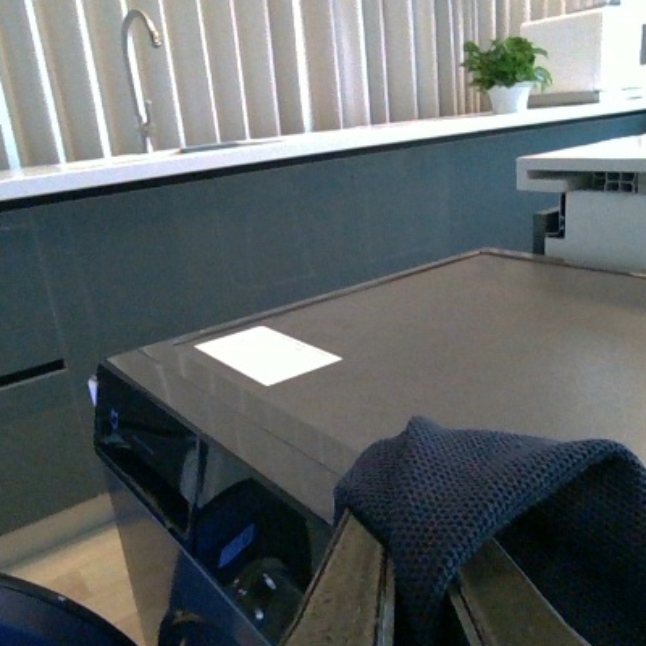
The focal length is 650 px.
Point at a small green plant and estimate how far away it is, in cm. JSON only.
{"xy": [507, 58], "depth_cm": 234.2}
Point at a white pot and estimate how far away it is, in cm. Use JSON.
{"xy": [509, 97], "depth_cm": 241.5}
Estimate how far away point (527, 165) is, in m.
0.78
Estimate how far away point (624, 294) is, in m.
0.62
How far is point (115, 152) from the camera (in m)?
1.89
